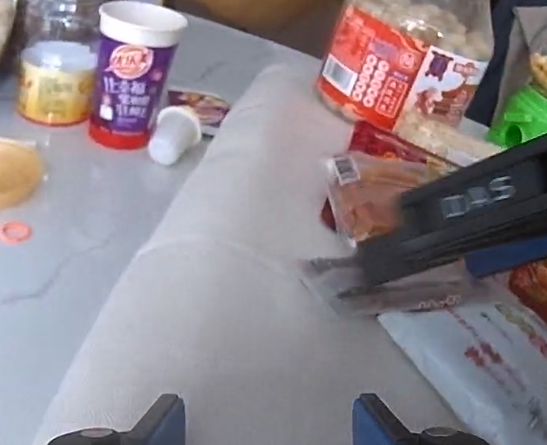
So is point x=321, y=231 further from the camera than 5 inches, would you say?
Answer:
Yes
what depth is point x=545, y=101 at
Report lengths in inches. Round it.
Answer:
Close to 17 inches.
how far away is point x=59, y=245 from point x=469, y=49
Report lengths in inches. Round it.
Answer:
13 inches
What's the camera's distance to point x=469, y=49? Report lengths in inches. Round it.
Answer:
Somewhere near 15 inches.
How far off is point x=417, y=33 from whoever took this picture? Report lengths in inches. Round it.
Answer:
I'd estimate 15 inches.
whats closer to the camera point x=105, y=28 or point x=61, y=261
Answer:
Point x=61, y=261 is closest.
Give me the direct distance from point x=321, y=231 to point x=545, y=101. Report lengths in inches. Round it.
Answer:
It's about 11 inches.
